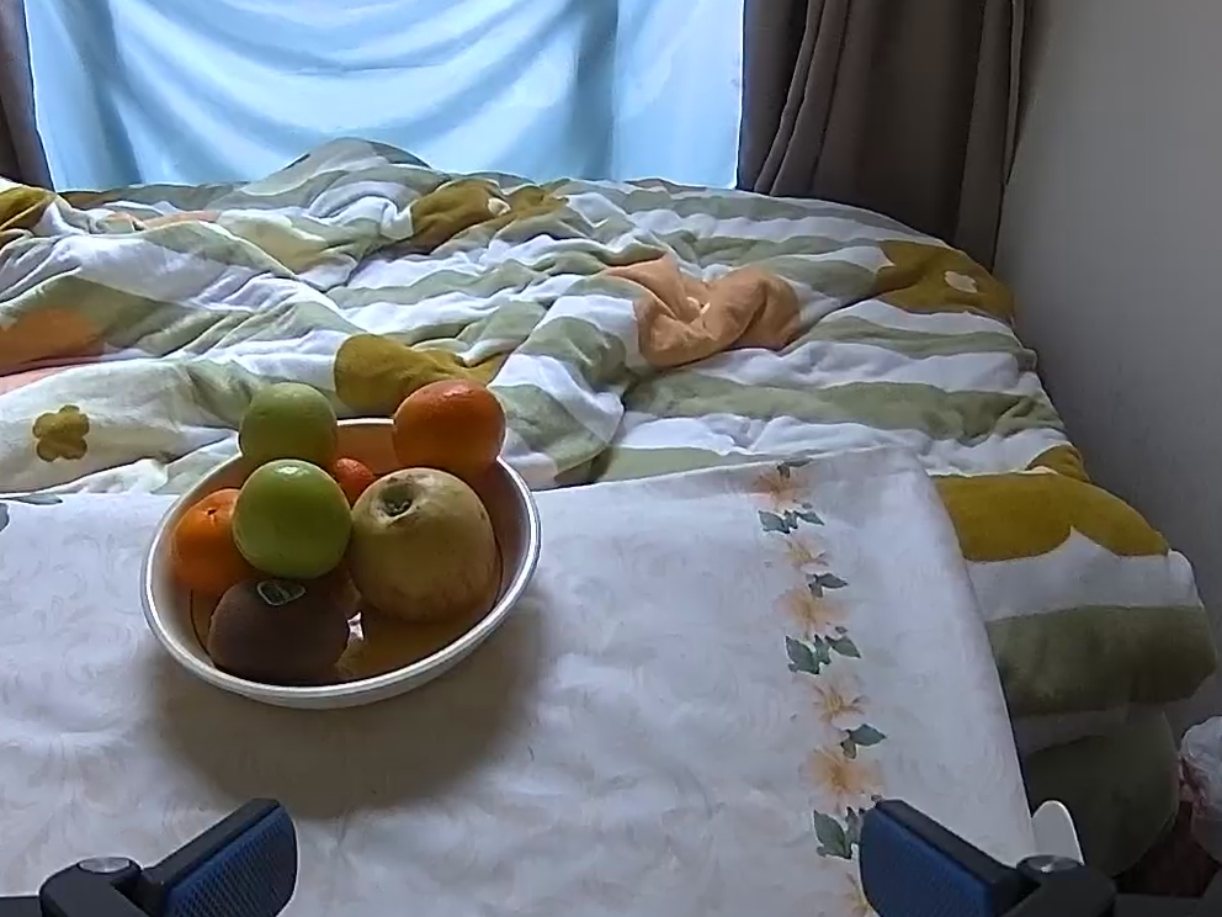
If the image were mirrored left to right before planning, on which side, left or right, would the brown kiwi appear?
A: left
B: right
B
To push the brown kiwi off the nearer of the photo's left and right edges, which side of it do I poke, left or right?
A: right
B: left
A
